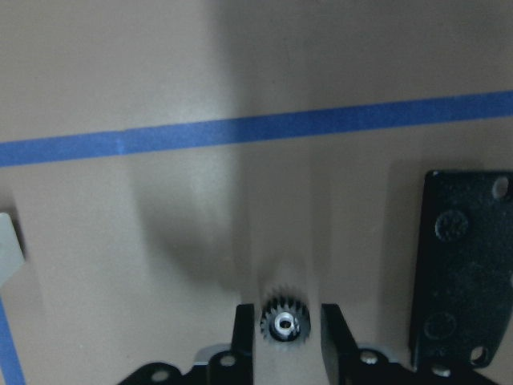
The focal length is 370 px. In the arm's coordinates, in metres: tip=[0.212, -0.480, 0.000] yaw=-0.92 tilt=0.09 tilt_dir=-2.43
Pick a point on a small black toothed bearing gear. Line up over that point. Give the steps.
Small black toothed bearing gear: at (285, 316)
Spot straight below the gripper: (287, 323)
Offset right in the picture ≈ 0.000 m
Offset up in the picture ≈ 0.004 m
Picture right, in the arm's axes = (cos(yaw), sin(yaw)) = (cos(-0.92), sin(-0.92)) = (0.606, -0.796)
Picture up, in the arm's axes = (-sin(yaw), cos(yaw)) = (0.796, 0.606)
Move = offset right * picture right + offset up * picture up = 0.000 * (0.606, -0.796) + 0.004 * (0.796, 0.606) = (0.003, 0.002) m
Target = tip + move = (0.212, -0.480) + (0.003, 0.002) = (0.215, -0.478) m
Distance to move = sqrt(0.003^2 + 0.002^2) = 0.004 m
Lined up to begin with (within 0.02 m)? 0.004 < 0.02, so yes
